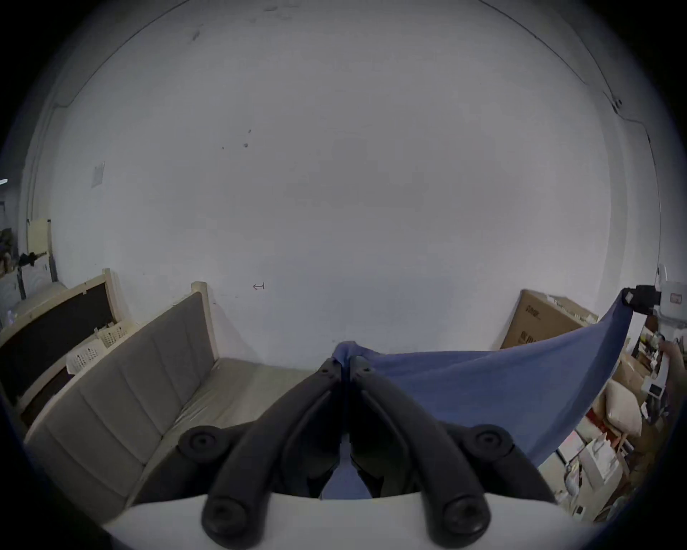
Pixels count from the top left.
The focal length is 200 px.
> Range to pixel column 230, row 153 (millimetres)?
Its depth is about 609 mm.
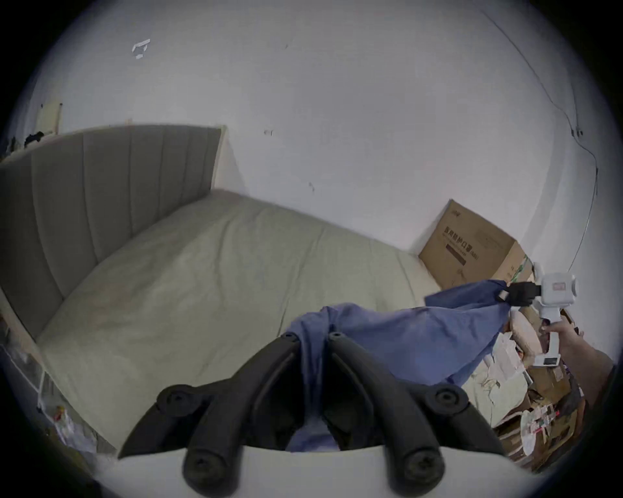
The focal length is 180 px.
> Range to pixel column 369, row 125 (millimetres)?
Its depth is about 844 mm.
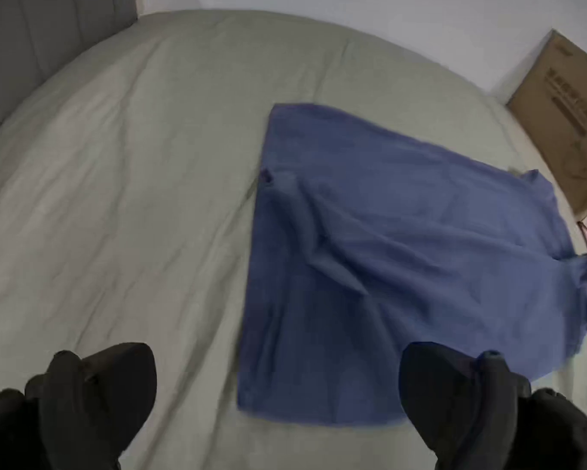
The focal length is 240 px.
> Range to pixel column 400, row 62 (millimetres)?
Its depth is about 490 mm.
